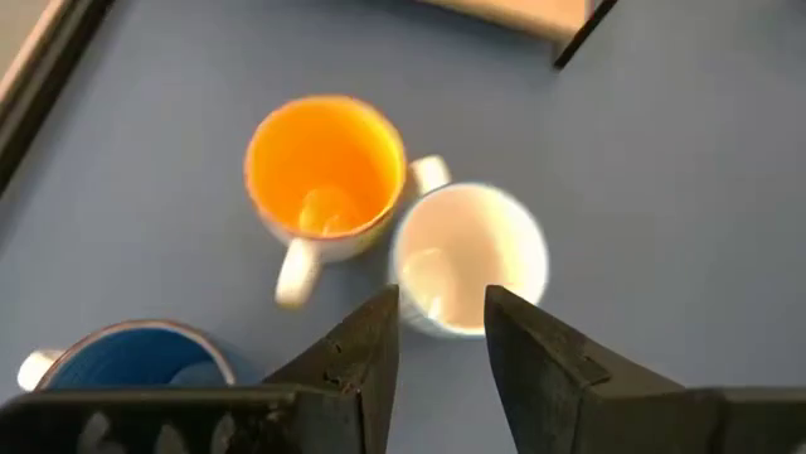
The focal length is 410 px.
Would a gripper nudging the blue mug at (141, 352) straight to the image's closest side edge push it right or left?

Left.

Shifting my gaze from the blue mug at (141, 352) to the orange mug at (325, 153) in this shot, do my eyes move right or left?

Right.

